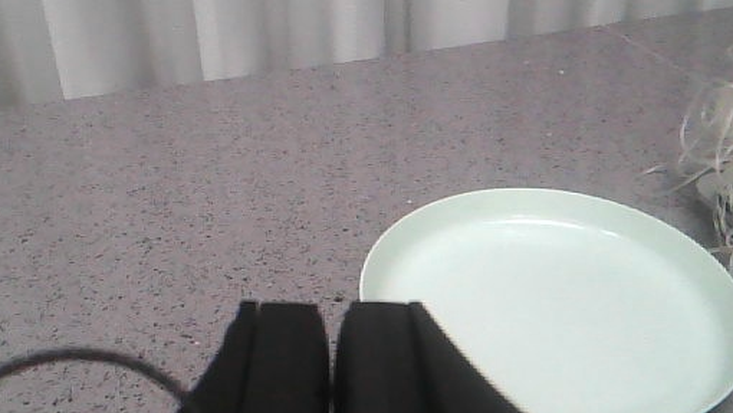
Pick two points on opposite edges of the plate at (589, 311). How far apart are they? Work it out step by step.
Physical size ~ 18.1 cm
Edge pixels: (433, 203), (716, 404)
Size in the image = sqrt((716 - 433)**2 + (404 - 203)**2) = 347 px
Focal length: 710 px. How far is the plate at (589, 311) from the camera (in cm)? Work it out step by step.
Distance = focal length * physical size / size in the image = 710 * 18.1 / 347 = 37.0 cm
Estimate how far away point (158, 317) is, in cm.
38.1
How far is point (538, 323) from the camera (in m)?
0.36
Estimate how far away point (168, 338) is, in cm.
36.6
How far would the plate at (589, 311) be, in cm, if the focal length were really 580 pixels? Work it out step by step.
Distance = focal length * physical size / size in the image = 580 * 18.1 / 347 = 30.3 cm
